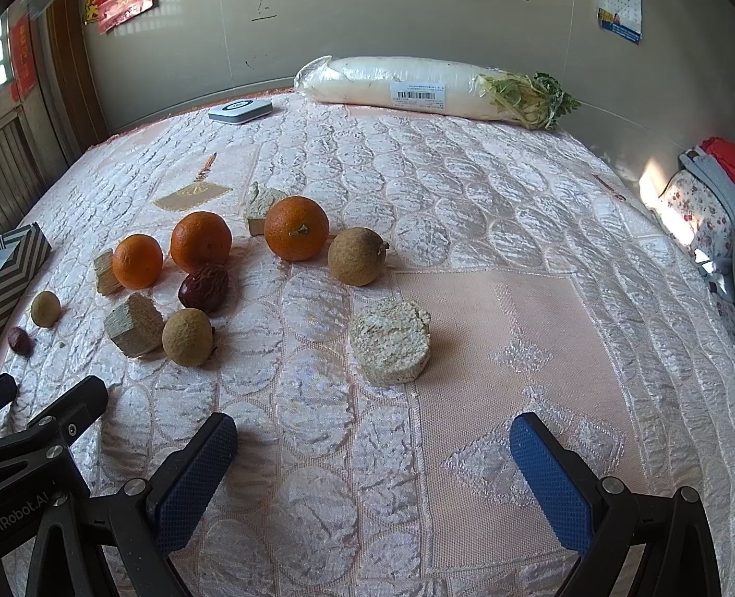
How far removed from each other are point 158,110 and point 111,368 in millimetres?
766

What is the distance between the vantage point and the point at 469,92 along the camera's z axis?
285 mm

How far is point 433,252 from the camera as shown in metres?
0.168

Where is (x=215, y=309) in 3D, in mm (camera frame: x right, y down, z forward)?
(-73, 4, 143)

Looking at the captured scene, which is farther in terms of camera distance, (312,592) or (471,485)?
(471,485)

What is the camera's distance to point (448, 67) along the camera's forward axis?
28.1 cm

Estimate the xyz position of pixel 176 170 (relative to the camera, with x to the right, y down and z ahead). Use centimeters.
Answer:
(-18.8, -13.1, 26.0)

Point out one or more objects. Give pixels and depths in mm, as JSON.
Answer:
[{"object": "wrapped white radish", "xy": [435, 86], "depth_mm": 291}]

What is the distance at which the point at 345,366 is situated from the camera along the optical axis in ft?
0.410

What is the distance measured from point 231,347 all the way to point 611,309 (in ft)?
0.638

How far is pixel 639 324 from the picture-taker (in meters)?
0.133

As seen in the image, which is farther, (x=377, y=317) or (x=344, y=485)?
(x=377, y=317)

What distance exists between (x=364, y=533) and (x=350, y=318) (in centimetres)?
8.8

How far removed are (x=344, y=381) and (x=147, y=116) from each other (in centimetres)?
85.2

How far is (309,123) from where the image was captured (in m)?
0.313

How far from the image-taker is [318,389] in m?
0.118

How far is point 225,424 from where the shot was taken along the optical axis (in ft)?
0.311

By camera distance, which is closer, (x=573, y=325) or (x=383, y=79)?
(x=573, y=325)
